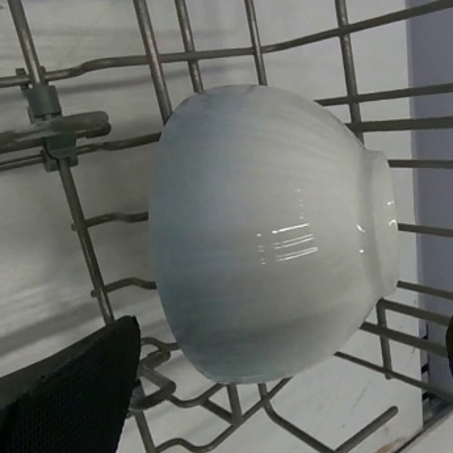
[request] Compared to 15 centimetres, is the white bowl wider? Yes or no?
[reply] no
